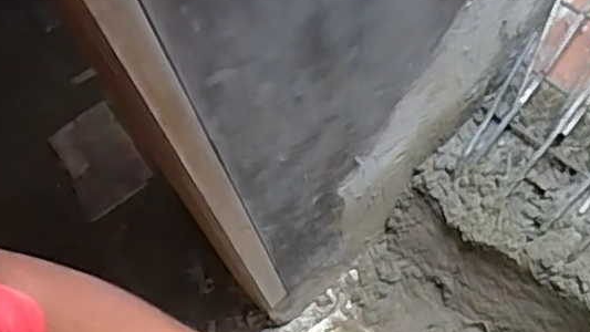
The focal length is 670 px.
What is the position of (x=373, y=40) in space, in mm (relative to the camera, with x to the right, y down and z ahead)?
(120, -188, 1034)

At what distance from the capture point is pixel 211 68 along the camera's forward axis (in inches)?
31.77

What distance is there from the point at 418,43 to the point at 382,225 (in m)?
0.514

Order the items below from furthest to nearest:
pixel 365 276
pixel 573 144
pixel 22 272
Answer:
pixel 365 276 → pixel 573 144 → pixel 22 272

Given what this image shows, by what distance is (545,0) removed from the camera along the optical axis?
1426 mm

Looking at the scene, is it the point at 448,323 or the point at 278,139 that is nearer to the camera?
the point at 278,139

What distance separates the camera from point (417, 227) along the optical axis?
5.004ft

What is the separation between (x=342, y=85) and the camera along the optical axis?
104.5 centimetres

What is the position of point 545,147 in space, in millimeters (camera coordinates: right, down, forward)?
(542, -39, 1435)

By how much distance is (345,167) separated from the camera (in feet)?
4.063

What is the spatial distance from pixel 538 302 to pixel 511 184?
0.257 meters

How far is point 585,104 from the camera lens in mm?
1414

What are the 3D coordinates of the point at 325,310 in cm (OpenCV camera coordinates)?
(7.2, 33.5, 152.7)

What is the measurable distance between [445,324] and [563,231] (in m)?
0.343

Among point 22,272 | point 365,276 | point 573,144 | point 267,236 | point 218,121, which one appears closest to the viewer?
point 22,272

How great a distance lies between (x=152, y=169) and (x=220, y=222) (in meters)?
0.785

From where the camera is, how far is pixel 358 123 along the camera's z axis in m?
1.163

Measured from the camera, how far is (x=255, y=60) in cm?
85.4

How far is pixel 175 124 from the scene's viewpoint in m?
0.825

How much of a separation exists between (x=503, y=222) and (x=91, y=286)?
3.530ft

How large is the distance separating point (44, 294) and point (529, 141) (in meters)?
1.222

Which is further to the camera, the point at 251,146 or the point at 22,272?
the point at 251,146

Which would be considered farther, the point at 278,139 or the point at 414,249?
the point at 414,249
